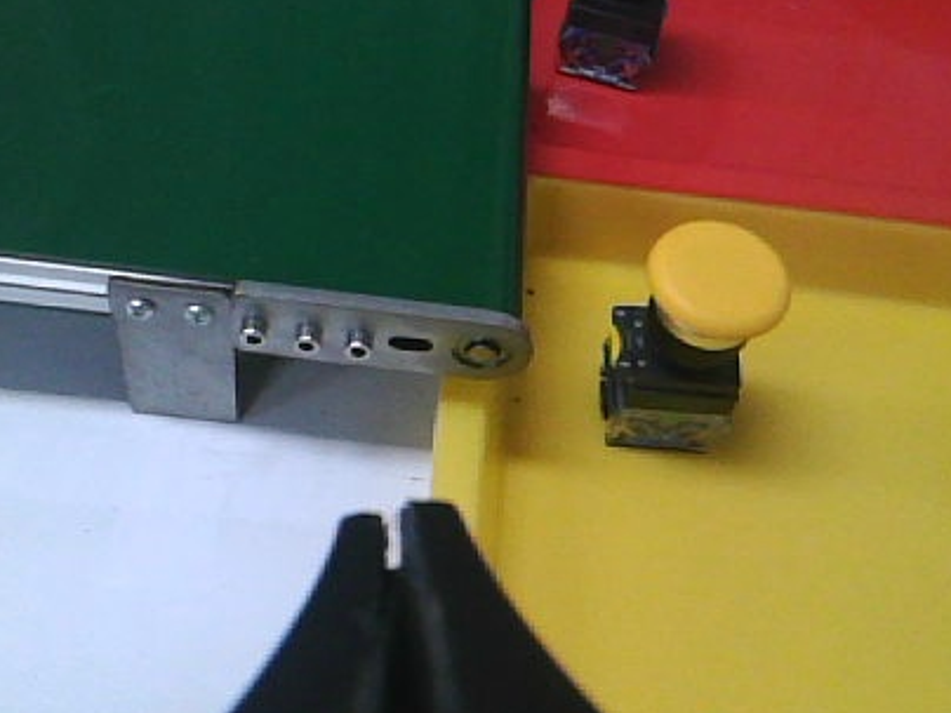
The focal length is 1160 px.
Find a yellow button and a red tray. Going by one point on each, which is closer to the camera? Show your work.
Yellow button: pixel (716, 276), depth ≈ 31.0 cm
Red tray: pixel (905, 38), depth ≈ 48.5 cm
Comparison: 31.0 < 48.5
Closer: yellow button
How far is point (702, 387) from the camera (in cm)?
33.2
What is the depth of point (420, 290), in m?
0.31
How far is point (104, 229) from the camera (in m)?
0.31
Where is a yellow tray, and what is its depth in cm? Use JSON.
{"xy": [862, 617], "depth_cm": 33.5}
